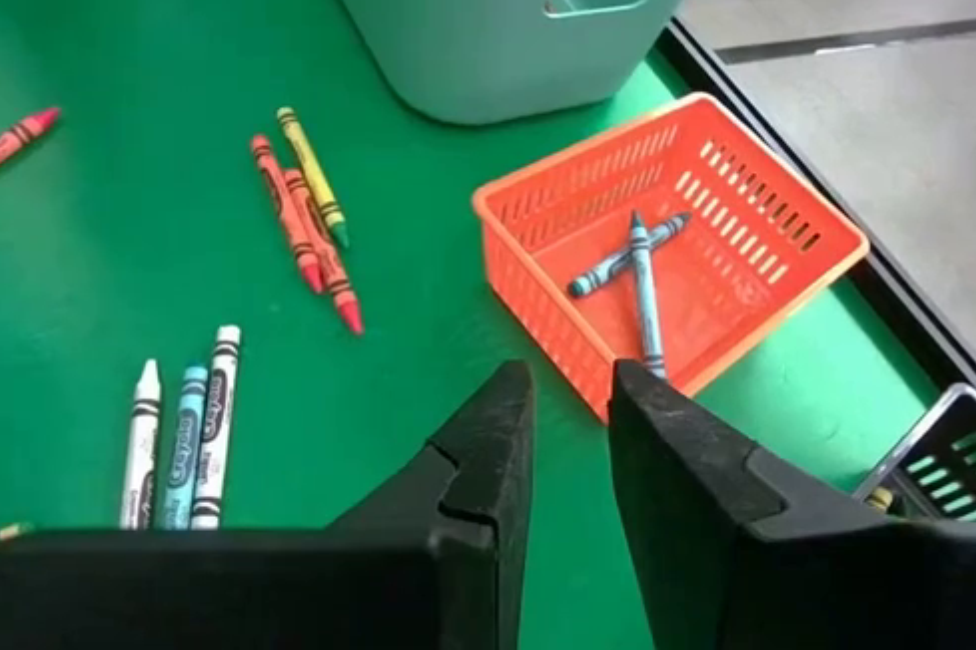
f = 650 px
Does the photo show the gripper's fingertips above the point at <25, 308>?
no
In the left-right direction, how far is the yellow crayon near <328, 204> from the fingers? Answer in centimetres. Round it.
10 to the left
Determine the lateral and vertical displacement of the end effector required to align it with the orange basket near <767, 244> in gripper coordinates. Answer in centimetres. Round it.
11 to the right, 4 down
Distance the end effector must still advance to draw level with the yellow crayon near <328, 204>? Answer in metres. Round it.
0.20
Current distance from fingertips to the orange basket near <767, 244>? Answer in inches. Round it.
10
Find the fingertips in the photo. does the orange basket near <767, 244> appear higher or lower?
higher
